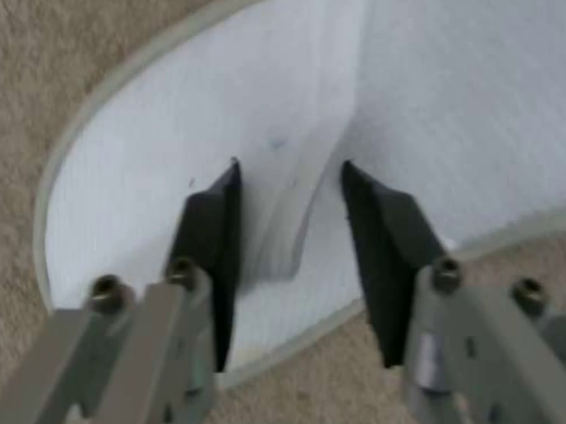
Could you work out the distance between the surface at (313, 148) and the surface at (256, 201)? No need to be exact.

Around 28 mm

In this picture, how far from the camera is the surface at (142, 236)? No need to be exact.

Around 166 mm

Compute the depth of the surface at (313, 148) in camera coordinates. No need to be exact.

Around 148 mm

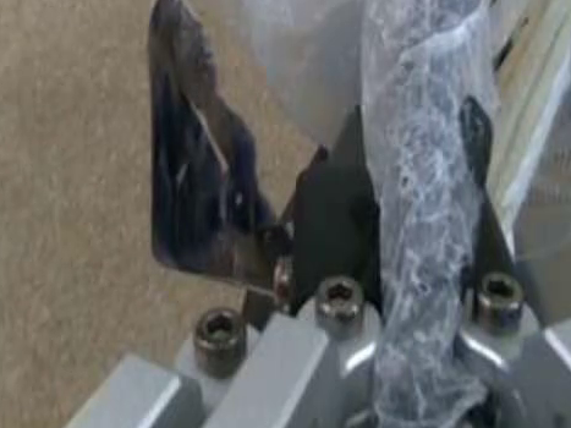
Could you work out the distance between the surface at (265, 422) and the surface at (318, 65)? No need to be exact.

Around 78 mm

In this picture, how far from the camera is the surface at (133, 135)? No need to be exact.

Around 403 mm

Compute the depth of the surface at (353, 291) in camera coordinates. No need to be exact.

Around 102 mm

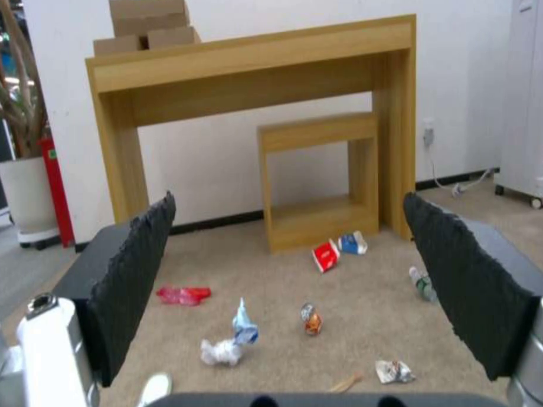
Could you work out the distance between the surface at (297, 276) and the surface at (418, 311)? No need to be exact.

Around 473 mm

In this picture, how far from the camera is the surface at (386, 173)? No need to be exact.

Around 1491 mm

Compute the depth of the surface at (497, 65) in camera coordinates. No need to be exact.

Around 1913 mm

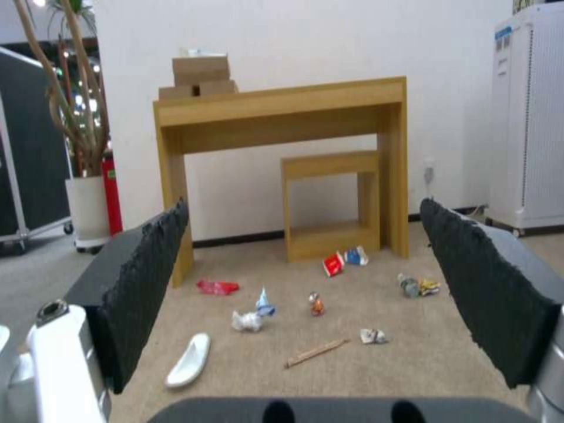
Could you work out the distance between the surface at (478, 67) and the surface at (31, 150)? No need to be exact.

Around 3795 mm

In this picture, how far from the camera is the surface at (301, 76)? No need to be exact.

Around 2079 mm

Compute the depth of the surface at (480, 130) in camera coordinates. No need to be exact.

Around 2199 mm

